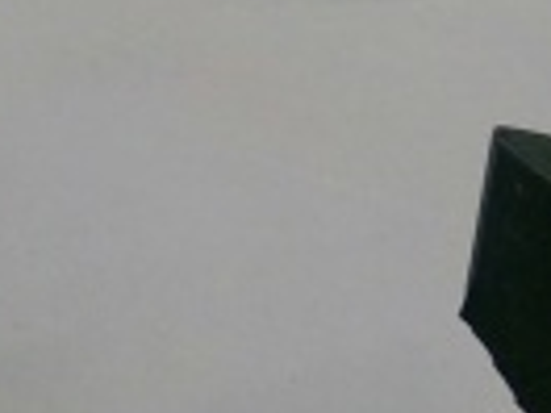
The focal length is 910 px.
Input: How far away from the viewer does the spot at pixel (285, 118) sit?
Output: 23.7 centimeters
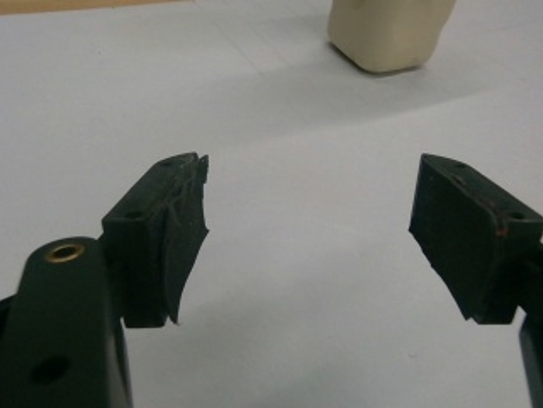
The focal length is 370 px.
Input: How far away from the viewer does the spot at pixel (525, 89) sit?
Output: 32.9 centimeters
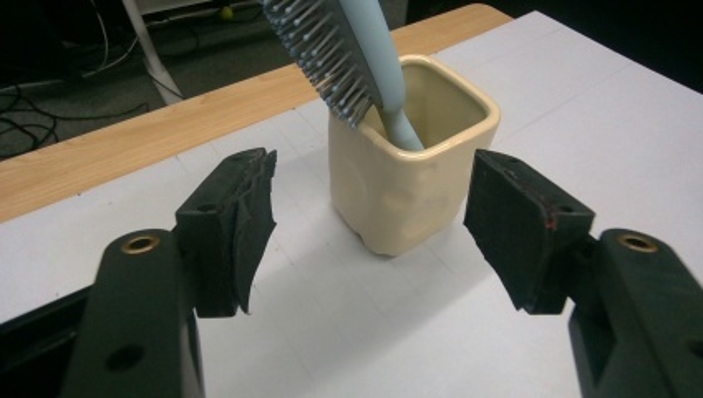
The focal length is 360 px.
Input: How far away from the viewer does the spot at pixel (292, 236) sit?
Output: 27.3 centimeters
